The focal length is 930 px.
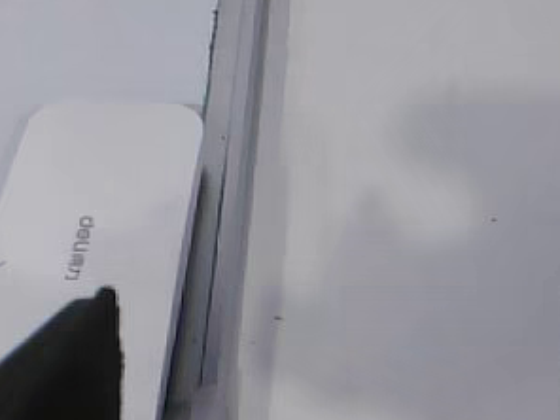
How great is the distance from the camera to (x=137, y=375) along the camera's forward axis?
28.2 cm

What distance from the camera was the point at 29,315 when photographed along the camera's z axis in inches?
11.41

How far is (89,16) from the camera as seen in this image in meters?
0.40

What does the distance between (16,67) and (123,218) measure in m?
0.11

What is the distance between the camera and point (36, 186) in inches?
12.42

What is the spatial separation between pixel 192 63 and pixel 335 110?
6.2cm

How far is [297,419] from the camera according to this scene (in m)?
0.32

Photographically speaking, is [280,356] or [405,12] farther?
[405,12]

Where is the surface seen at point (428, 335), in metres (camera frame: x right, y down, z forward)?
(0.053, 0.045, 0.329)

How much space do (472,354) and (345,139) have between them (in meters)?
0.10

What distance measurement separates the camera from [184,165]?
1.050 feet

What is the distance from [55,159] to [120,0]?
0.10 meters

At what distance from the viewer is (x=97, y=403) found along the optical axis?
0.362 feet

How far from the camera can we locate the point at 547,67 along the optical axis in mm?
389

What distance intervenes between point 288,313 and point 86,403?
0.760ft

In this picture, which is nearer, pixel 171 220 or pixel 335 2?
pixel 171 220

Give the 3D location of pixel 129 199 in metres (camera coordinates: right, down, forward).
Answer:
(-0.049, -0.004, 0.311)

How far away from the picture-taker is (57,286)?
11.56 inches

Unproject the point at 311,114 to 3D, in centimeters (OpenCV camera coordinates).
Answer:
(1.3, -3.9, 38.1)

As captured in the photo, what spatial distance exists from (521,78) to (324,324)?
0.14 metres

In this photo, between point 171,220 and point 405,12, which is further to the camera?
point 405,12
